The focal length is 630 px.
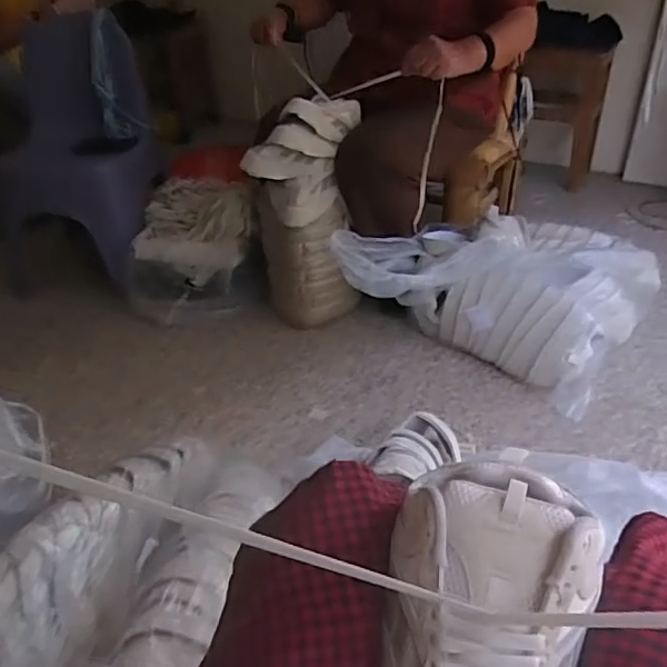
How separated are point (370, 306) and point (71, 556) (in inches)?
33.99

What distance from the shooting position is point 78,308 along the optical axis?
4.767 feet

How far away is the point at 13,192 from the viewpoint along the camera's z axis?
1.520m

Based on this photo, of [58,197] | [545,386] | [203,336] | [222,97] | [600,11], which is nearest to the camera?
[545,386]

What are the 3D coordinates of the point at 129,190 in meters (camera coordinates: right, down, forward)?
(-0.471, -0.330, 1.451)

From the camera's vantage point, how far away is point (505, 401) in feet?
3.830

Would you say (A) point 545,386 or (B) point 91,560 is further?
(A) point 545,386

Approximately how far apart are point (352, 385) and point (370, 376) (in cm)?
4.6

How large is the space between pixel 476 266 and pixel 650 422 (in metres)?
0.420

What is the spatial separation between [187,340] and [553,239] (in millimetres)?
829

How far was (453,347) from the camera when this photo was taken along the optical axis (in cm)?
130.6

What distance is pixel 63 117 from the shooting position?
150.5 centimetres

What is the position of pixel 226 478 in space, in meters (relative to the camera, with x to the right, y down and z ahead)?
(-0.152, 0.206, 0.890)

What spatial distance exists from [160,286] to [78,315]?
0.659 ft

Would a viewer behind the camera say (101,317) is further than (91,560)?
Yes

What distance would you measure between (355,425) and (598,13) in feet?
4.517

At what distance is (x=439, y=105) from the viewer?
1.153 metres

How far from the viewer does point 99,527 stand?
0.796 meters

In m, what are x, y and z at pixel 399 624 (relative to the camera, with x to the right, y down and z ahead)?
(0.039, 0.172, 0.372)

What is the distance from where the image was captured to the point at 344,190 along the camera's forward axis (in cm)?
126.1

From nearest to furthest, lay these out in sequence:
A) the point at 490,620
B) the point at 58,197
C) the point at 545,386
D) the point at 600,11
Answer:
the point at 490,620 → the point at 545,386 → the point at 58,197 → the point at 600,11

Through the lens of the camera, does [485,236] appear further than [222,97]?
No

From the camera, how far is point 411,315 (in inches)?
54.06
